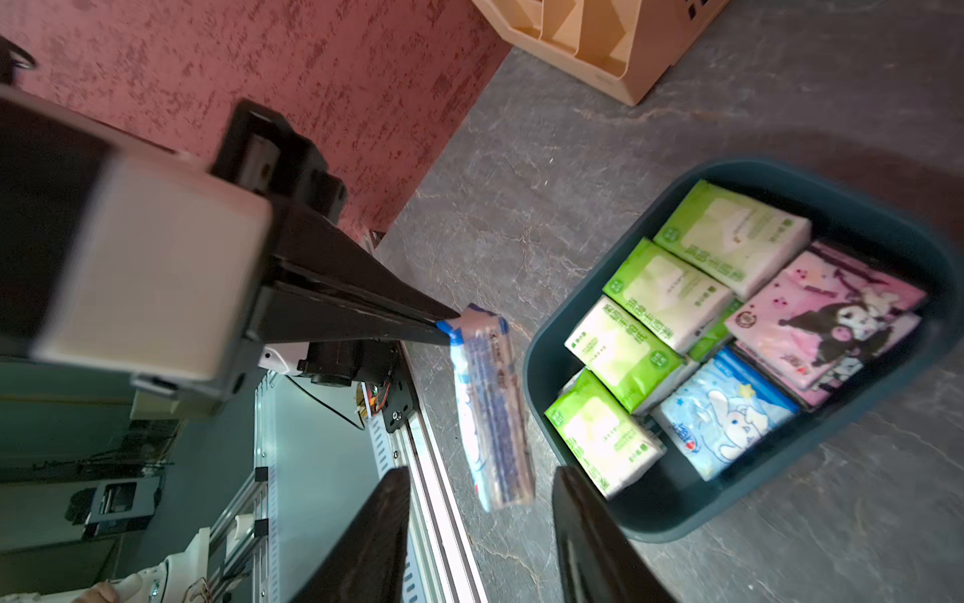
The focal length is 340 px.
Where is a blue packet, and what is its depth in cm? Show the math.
Pixel: (487, 378)
Edge pixels: (458, 413), (521, 399)
Span in the image = √((521 - 458)² + (413 - 399)²) = 65 px
True span ≈ 2.5 cm
Distance from the camera = focal length × true span / span in the image = 340 × 2.5 / 65 = 13.1 cm
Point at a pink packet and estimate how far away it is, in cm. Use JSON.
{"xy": [815, 319], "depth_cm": 19.3}
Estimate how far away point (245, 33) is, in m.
0.468
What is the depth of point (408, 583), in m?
0.418
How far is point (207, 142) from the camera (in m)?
0.528
